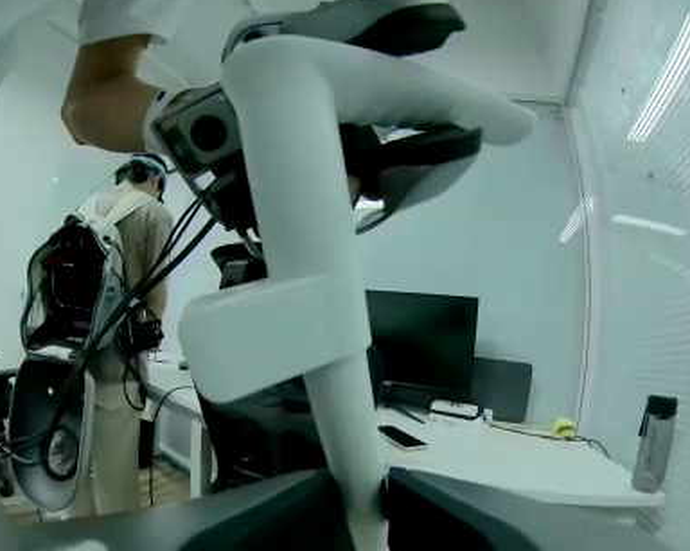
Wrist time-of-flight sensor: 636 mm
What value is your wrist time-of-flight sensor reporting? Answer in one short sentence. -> My wrist time-of-flight sensor reads 636 mm.
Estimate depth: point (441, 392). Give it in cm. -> 88.3 cm
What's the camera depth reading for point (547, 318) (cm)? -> 92.5 cm
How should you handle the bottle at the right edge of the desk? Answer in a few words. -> Grip its sides gently, keep upright.
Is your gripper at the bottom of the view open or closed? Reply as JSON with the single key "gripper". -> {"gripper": "closed"}
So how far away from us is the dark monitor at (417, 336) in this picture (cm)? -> 95.6 cm
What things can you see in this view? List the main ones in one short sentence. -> I can see a white pole-like object, another gripper, a person wearing a backpack, a desk, a dark screen, a phone and a bottle.
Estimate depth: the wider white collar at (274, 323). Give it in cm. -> 7.4 cm
